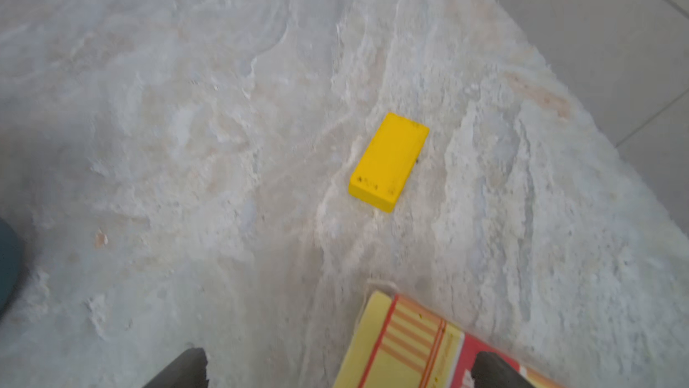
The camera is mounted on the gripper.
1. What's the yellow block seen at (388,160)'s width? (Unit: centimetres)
3.1
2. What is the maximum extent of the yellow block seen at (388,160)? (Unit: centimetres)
6.2
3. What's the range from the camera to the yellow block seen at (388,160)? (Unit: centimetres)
17.7
